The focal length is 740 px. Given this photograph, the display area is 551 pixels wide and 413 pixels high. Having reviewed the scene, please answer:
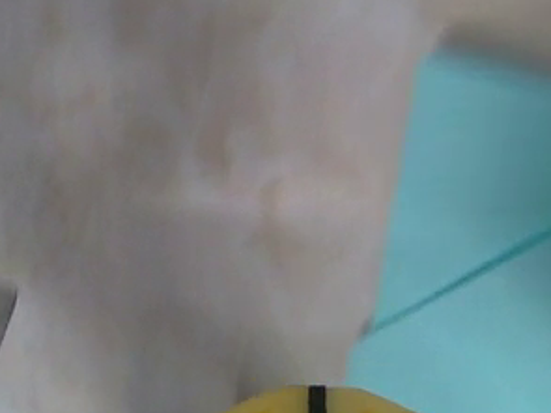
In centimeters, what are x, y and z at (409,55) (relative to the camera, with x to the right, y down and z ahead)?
(2.4, -2.7, 12.9)

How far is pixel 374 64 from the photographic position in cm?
13.6

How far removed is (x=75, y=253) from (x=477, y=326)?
15.4 cm

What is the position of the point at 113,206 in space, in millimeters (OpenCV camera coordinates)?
(-48, 0, 221)

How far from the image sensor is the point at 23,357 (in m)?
0.289

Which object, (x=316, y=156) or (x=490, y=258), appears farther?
(x=316, y=156)

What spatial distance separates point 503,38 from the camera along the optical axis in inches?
4.51

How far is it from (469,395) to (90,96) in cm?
14.7

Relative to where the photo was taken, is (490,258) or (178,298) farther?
(178,298)

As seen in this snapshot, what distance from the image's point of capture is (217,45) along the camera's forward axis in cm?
17.3

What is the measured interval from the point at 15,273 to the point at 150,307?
0.099 m

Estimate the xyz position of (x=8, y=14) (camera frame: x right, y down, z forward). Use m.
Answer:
(-0.097, -0.070, 0.267)

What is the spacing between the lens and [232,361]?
0.182 meters

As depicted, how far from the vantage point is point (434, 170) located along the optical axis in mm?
129

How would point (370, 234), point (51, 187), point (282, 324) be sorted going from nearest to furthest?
point (370, 234), point (282, 324), point (51, 187)

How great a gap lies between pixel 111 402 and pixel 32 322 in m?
0.059

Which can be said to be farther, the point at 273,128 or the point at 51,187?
the point at 51,187

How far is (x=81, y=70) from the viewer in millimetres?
227

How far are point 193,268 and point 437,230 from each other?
3.14 inches

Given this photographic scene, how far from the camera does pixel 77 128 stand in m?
0.233

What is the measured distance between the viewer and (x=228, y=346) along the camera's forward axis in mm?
183

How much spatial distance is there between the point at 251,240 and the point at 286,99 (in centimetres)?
3.5

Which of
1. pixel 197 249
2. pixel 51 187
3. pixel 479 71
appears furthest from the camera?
pixel 51 187
